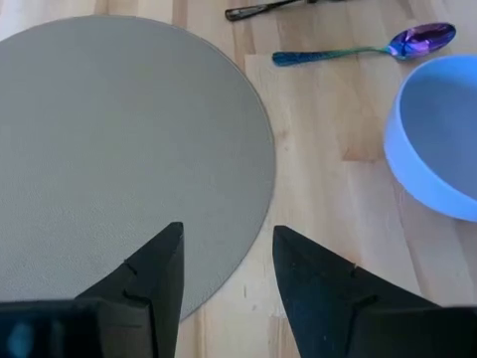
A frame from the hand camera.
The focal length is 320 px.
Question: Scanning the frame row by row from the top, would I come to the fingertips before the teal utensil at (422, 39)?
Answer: no

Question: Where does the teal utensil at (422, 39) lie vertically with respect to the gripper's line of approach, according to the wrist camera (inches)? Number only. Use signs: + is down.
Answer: -3.3

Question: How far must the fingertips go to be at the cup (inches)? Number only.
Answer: 12.5

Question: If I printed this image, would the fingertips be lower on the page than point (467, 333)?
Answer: no

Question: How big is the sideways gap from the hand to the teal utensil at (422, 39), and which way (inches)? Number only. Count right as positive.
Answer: 9.2

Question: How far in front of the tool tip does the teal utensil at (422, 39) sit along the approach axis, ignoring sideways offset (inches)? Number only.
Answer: 11.6

